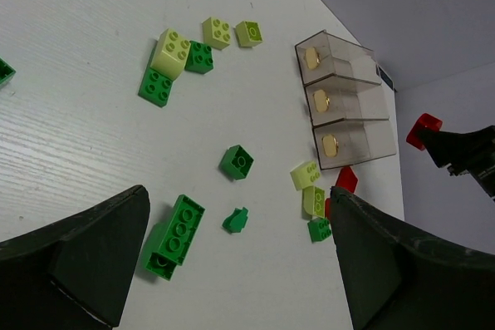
<question>If the camera image were flipped horizontally, on which side of the dark green lego at pixel (319, 226) would the green brick at pixel (199, 62) appear, right or left?</question>
<answer>right</answer>
<question>Which direction, left or right from the camera's perspective, does the dark green lego at pixel (319, 226) travel if someone pushes it directly away from the green brick at pixel (199, 62)?</question>
<answer>right</answer>
<question>Treated as a south-up map, would the dark green lego at pixel (319, 226) lie to the south of the green brick at pixel (199, 62)?</question>
<answer>no</answer>
